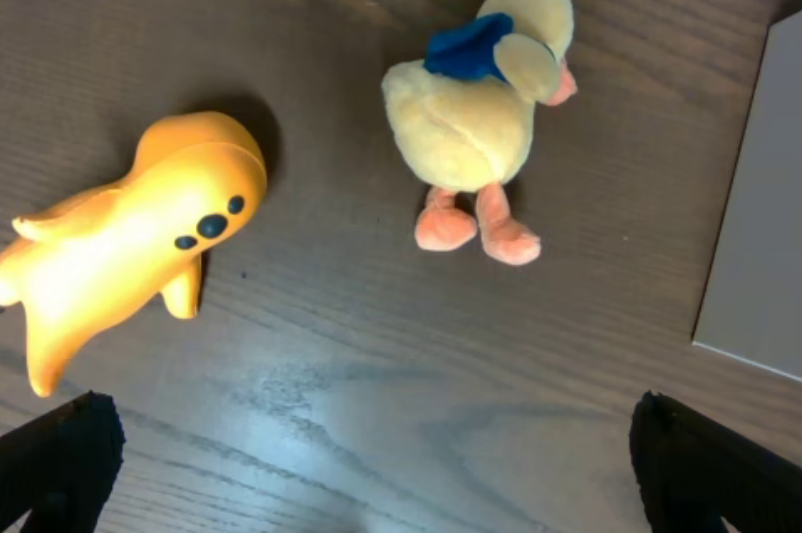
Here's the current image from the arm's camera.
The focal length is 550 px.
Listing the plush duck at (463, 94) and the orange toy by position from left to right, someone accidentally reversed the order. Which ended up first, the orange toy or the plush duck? the plush duck
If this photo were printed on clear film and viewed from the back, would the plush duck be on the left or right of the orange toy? left
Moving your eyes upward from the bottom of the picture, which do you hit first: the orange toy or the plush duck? the orange toy
